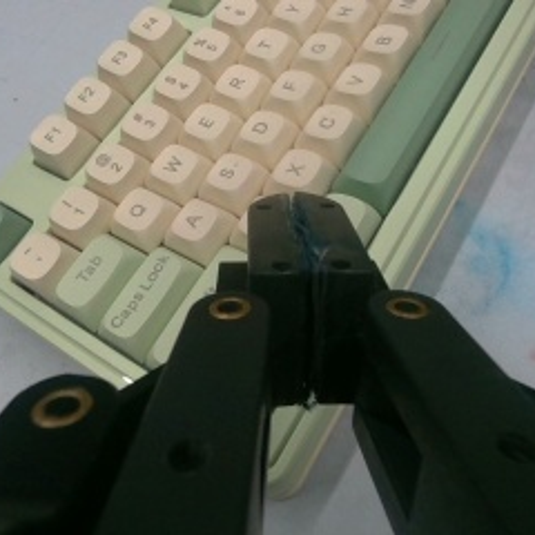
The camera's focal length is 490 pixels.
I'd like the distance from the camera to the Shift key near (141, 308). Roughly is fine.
5 inches
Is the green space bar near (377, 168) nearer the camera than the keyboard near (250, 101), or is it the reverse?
the green space bar
